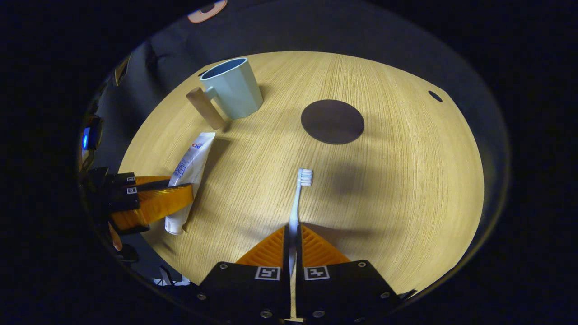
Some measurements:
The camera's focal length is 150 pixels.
Operator: From where this photo was taken, how far away is the dark round coaster seen at (332, 121)? Measure in inches.
Robot: 6.9in
Operator: which one is more distant the surface at (335, 147) or the white toothbrush seen at (294, 217)
Robot: The surface at (335, 147)
Operator: Along the viewing direction, how far away is the surface at (372, 208)? Measure in inches.
Robot: 5.0in
